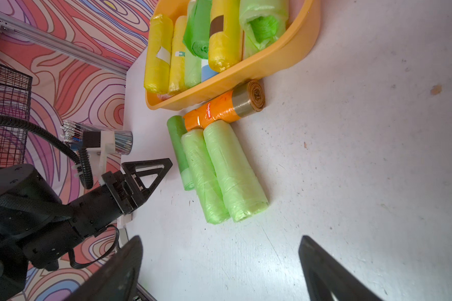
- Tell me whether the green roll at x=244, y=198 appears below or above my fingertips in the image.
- The green roll at x=244, y=198 appears above the fingertips in the image.
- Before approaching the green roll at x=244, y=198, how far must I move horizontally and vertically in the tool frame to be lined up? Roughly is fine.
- It's 3 centimetres to the right and 6 centimetres down.
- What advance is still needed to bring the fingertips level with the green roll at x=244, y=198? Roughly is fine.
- The green roll at x=244, y=198: 11 centimetres.
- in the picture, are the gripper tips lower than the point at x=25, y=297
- No.
